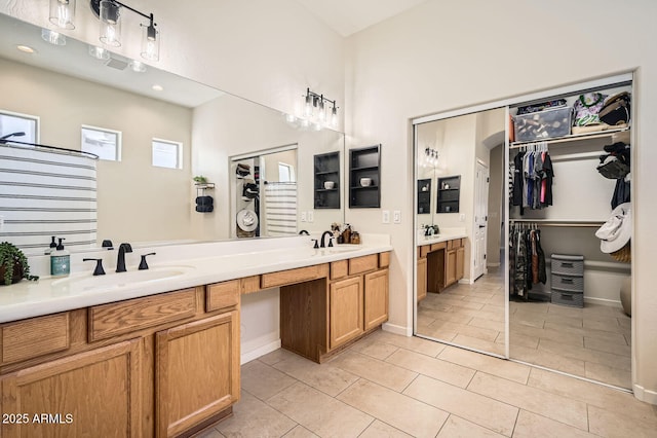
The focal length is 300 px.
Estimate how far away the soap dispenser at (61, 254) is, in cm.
150.0
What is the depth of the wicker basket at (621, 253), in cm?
238.7
